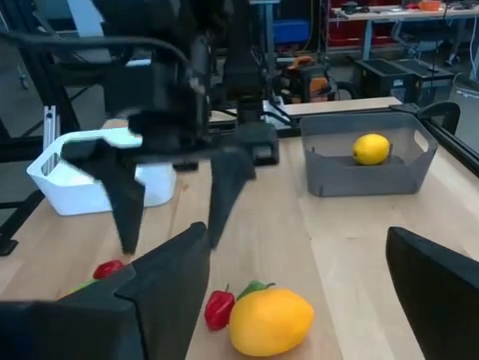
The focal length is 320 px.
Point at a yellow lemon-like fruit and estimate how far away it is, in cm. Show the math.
Location: (272, 314)
Endpoints: (228, 329), (313, 315)
Span in the image = sqrt((313 - 228)^2 + (329 - 315)^2) = 86 px
Physical span: about 7.9 cm
Distance from the camera = focal length * physical span / span in the image = 320 * 7.9 / 86 = 29.4 cm
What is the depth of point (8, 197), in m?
2.212
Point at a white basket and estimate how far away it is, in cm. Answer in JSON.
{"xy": [75, 193], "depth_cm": 46.9}
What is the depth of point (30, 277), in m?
0.395
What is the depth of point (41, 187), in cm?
46.3
